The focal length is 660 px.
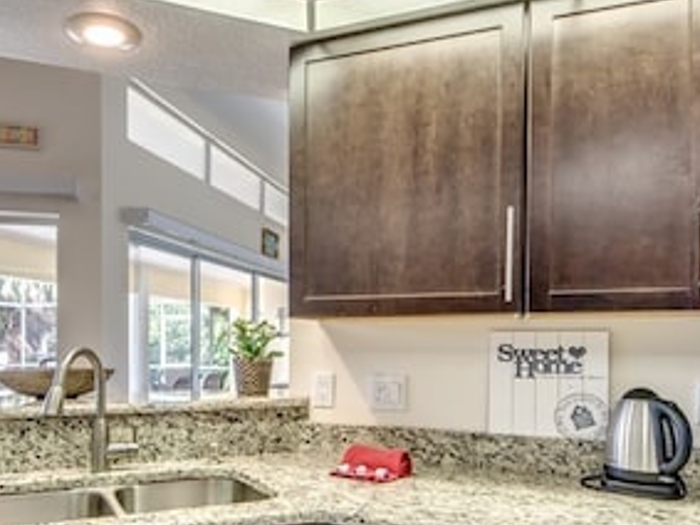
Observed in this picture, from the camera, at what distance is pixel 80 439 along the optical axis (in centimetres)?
177

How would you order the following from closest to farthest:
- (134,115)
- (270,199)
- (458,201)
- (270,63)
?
(458,201) → (270,63) → (134,115) → (270,199)

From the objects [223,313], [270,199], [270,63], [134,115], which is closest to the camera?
[270,63]

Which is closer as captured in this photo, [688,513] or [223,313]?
[688,513]

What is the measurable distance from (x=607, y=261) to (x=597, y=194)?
162 millimetres

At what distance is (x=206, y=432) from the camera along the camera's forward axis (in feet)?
6.49

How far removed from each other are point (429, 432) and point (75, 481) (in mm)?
1067

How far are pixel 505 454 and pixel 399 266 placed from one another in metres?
0.65

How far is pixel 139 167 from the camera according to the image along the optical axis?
4.86 m

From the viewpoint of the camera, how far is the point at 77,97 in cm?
442

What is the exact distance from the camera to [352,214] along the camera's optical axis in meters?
1.93

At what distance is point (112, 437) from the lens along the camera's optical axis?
1807 mm

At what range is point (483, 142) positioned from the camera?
1834mm

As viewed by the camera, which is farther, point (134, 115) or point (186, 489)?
point (134, 115)

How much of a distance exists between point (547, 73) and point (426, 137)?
1.04ft

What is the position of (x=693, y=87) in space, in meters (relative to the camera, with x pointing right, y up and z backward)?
(0.75, 0.37, -1.70)

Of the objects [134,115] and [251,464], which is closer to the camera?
[251,464]

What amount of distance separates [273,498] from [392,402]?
68 centimetres

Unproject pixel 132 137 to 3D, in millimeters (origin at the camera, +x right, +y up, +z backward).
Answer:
(-1609, 888, -4829)

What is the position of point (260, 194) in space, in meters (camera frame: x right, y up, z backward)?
(-1.06, 0.73, -7.64)

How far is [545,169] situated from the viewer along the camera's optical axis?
1777 millimetres

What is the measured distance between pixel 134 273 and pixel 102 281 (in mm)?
560

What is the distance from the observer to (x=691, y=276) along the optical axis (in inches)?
64.9
